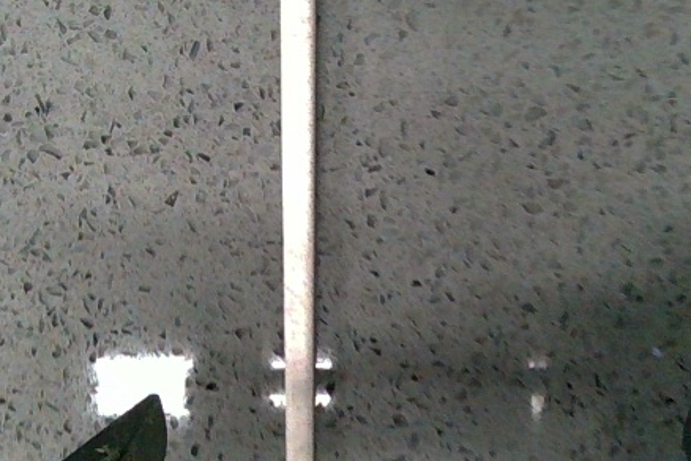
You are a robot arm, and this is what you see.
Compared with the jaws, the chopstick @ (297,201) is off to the left.
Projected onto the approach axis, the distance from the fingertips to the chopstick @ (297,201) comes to 4 cm.
